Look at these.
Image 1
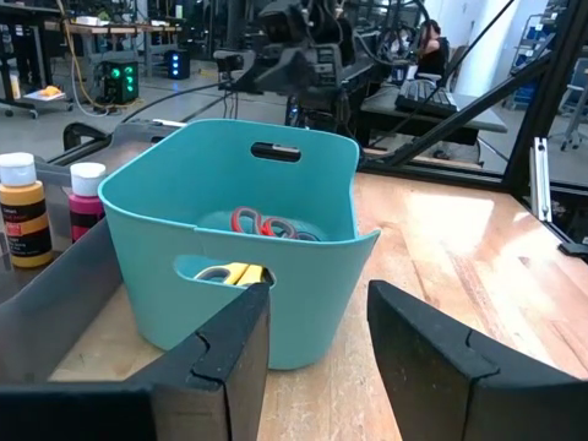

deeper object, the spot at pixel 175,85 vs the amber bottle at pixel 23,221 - The spot at pixel 175,85.
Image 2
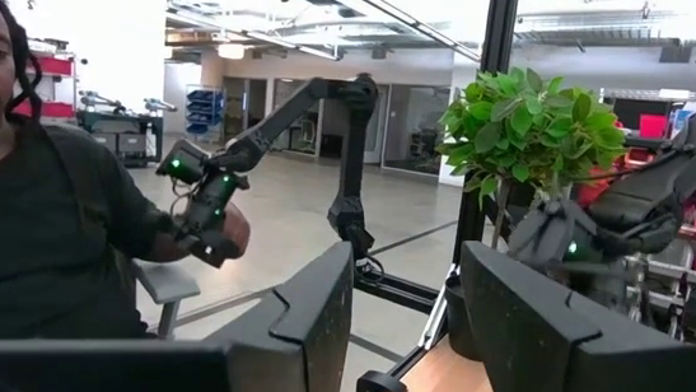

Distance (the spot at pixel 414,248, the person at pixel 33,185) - 3360 millimeters.
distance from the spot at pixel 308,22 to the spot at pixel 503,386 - 5603 millimeters.
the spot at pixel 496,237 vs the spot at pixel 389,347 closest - The spot at pixel 496,237.
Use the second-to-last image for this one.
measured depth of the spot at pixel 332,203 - 466 millimeters.
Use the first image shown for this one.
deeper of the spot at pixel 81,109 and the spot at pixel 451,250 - The spot at pixel 81,109.
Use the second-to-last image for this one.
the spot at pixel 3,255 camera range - 358 millimeters.
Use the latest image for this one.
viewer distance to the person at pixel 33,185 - 598 millimeters.
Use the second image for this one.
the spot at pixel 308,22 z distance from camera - 5188 millimeters.
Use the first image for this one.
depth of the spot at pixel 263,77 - 510 millimeters.
